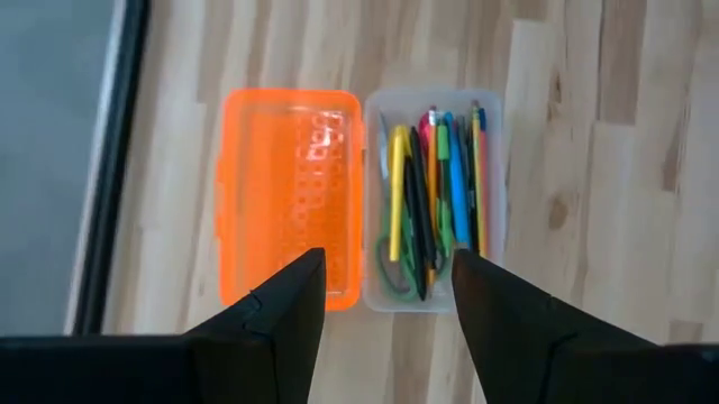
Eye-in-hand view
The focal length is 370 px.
How far away from the viewer does the point at x=501, y=58 sit? Answer in mm. Digits only. 383
How far off is the green scissor handle at pixel x=387, y=251 from the point at x=397, y=305? Answer in mm. Digits only. Not visible? Then just say "null". 54
How distant is the point at x=543, y=330 from the point at x=660, y=173? Answer in mm. Digits only. 410
pens visible? Yep
